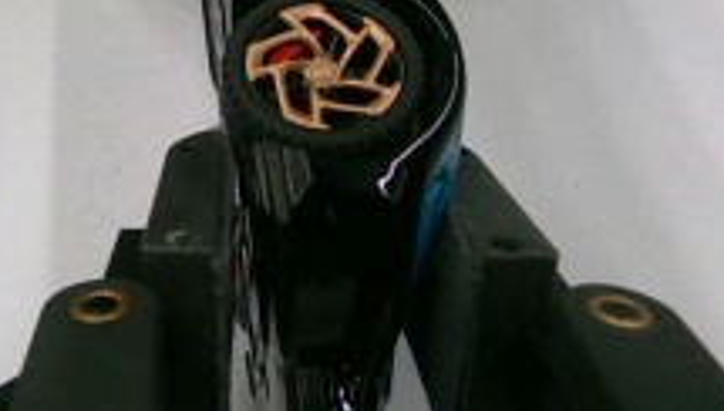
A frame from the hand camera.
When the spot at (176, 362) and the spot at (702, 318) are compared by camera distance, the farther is the spot at (702, 318).
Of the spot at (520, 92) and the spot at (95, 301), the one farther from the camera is the spot at (520, 92).
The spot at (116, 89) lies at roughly fifteen centimetres from the camera.
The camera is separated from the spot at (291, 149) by seven centimetres.
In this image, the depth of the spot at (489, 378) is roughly eight centimetres.
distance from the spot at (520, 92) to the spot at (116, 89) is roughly nine centimetres
